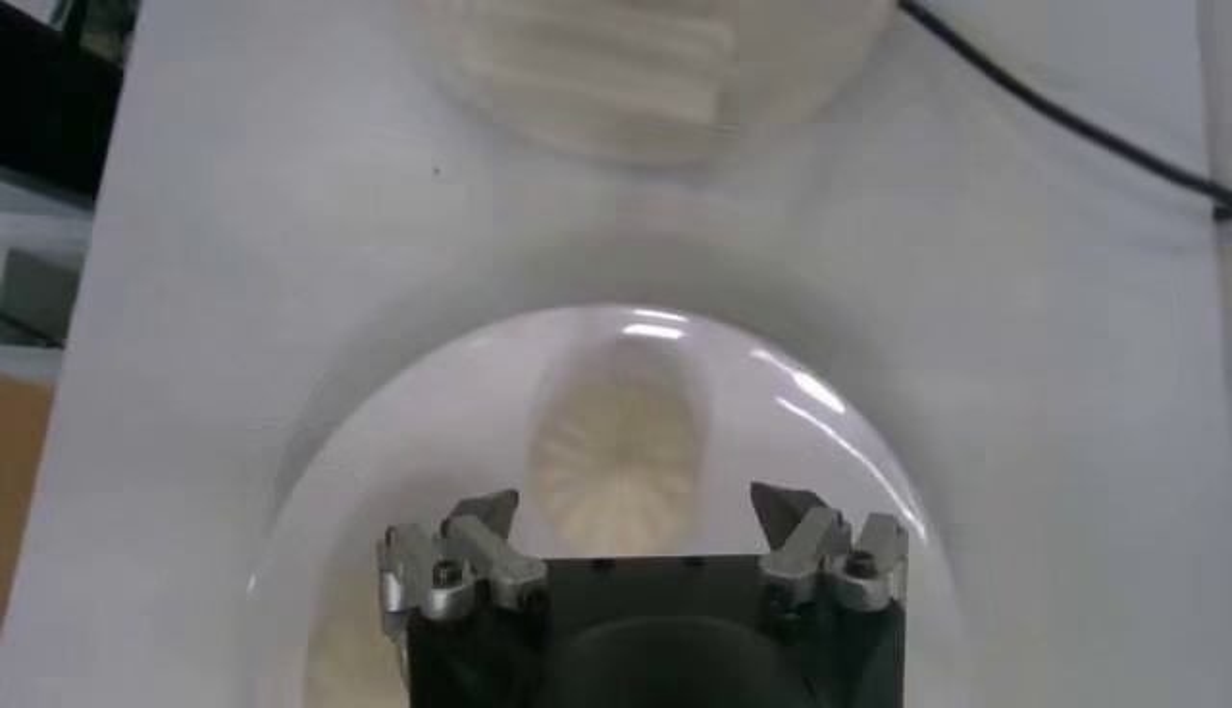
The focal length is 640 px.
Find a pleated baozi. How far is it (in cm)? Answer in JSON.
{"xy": [616, 451], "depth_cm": 30.3}
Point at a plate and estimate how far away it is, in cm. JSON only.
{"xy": [387, 424], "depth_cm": 28.2}
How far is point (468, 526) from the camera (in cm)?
17.4
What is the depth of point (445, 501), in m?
0.292
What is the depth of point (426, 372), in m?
0.286
